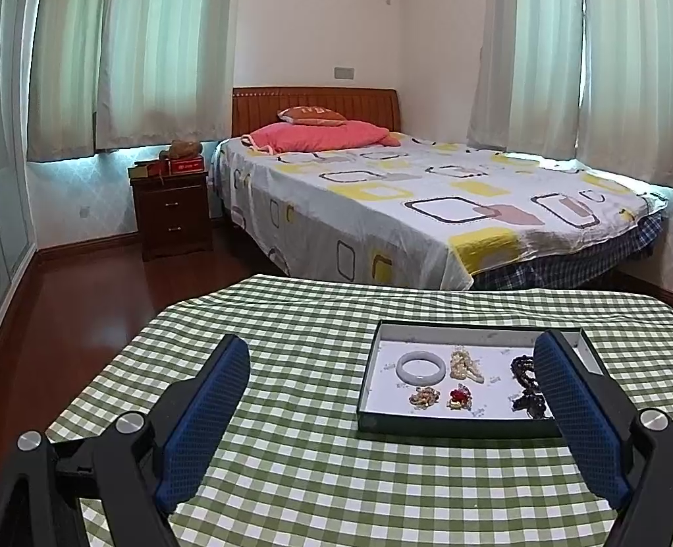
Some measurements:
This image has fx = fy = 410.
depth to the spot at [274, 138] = 2.30 m
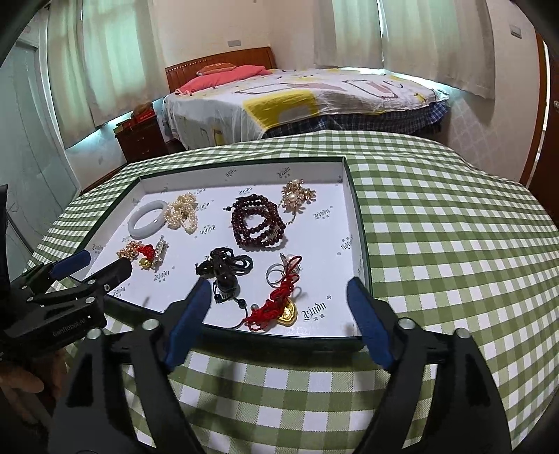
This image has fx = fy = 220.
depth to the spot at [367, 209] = 0.23 m
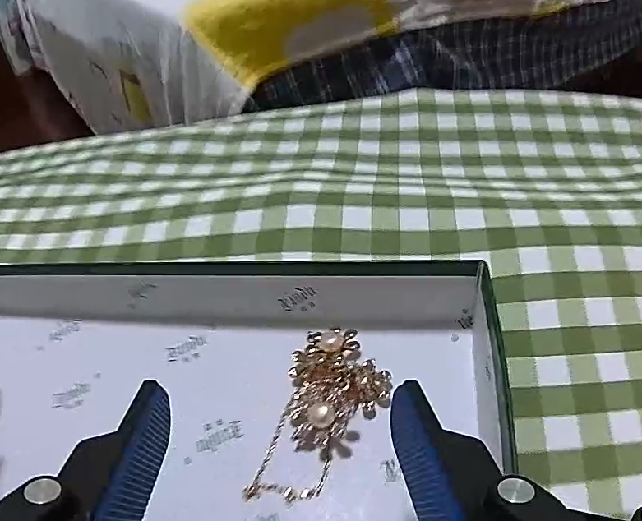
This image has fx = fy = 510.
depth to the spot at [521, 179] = 0.31 m
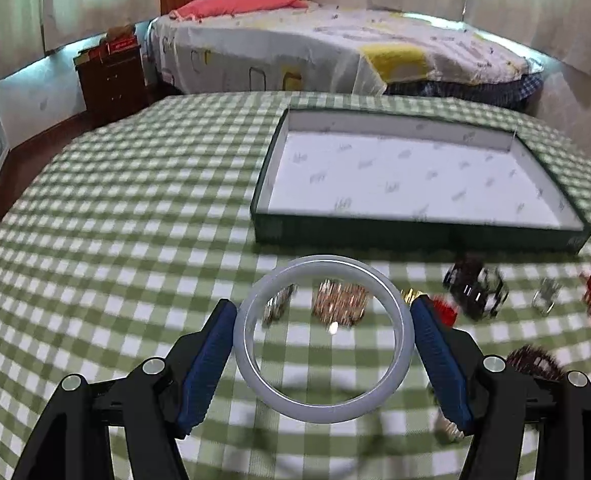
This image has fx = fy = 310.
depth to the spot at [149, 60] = 1.84 m
